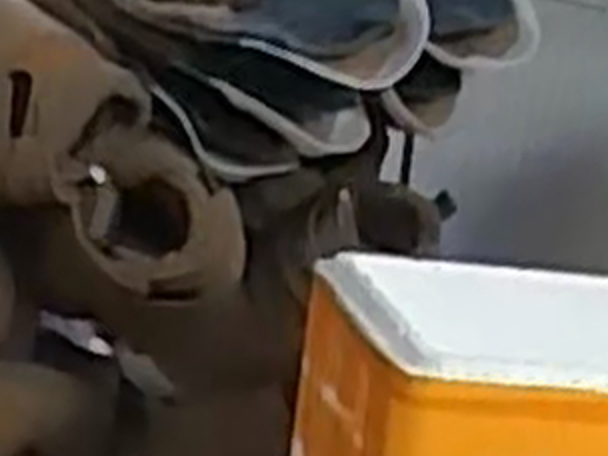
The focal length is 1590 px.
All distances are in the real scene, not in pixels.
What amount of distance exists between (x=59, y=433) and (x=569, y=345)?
15.06 inches

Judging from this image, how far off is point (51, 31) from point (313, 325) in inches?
10.29

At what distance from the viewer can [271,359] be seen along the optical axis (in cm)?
137.8

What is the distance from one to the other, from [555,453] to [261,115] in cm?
42.6

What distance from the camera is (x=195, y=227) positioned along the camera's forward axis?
112.7 centimetres

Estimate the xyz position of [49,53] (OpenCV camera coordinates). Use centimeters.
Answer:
(-16.5, -11.3, 105.8)

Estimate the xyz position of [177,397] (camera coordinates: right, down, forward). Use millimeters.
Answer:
(-110, 147, 1388)

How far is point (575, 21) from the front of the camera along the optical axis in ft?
5.141

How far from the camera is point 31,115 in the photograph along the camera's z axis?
103.7 cm

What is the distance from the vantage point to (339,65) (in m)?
1.140

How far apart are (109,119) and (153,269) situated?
107mm

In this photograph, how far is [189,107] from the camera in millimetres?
1171

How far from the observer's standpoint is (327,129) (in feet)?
4.002

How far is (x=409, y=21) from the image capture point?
113.9cm

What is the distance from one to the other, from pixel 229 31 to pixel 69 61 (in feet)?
0.413

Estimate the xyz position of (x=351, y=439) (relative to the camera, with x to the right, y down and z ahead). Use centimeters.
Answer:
(2.7, 12.2, 91.6)

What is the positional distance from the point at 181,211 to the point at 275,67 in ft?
0.413

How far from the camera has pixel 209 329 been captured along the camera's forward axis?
1.383 meters
